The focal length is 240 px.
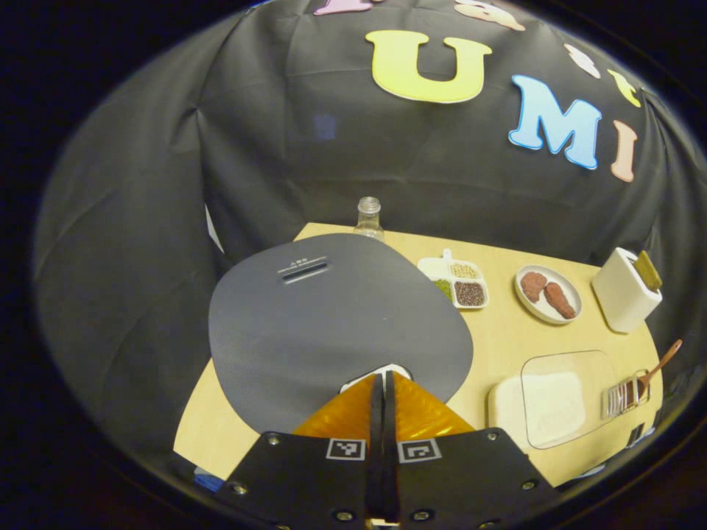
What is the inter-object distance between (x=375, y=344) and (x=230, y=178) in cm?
73.9

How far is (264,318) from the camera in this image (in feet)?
0.635

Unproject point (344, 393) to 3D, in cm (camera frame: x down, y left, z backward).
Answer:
(8.0, 0.7, -11.2)

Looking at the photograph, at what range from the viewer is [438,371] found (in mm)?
152

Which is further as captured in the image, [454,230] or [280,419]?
[454,230]

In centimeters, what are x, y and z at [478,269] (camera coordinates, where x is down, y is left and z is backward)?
(1.3, -31.6, -53.8)

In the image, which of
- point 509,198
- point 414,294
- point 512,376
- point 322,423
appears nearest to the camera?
point 322,423

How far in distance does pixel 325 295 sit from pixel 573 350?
528 mm

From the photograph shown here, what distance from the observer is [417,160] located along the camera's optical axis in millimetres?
570

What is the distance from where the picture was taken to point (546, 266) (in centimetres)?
54.9

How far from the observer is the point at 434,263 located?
22.07 inches

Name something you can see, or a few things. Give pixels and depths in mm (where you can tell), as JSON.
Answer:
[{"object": "wooden spoon", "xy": [658, 364]}, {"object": "clear tray", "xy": [559, 397]}, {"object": "white button", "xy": [382, 369]}, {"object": "rice cooker", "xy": [330, 324], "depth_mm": 188}, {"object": "small chopstick holder", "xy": [625, 394]}, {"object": "toaster", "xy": [623, 297]}]

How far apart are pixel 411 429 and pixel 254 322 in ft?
0.531

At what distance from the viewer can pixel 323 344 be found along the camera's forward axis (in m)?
0.175

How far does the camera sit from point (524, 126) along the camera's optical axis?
1.361 feet

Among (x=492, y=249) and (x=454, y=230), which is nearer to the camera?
(x=492, y=249)

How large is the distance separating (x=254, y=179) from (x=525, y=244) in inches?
37.69

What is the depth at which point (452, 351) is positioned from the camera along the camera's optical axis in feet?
0.534
